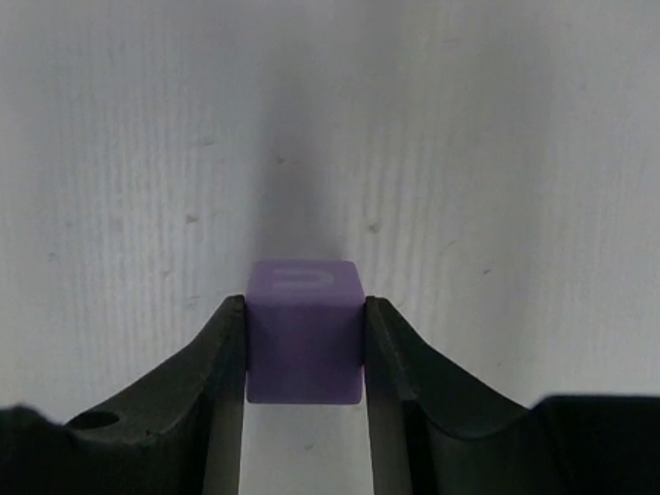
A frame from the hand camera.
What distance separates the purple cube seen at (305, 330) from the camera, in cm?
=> Maybe 13.6 centimetres.
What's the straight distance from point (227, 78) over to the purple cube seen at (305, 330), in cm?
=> The distance is about 7.9 centimetres.
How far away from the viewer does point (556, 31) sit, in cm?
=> 16.7 centimetres from the camera.
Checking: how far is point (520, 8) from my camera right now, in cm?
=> I'd say 16.5 centimetres.
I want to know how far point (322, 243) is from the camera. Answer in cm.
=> Roughly 17.9 centimetres from the viewpoint.
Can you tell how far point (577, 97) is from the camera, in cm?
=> The camera is 17.3 centimetres from point (577, 97).
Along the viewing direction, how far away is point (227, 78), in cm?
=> Close to 16.7 centimetres.
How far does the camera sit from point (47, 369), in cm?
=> Maybe 17.8 centimetres.
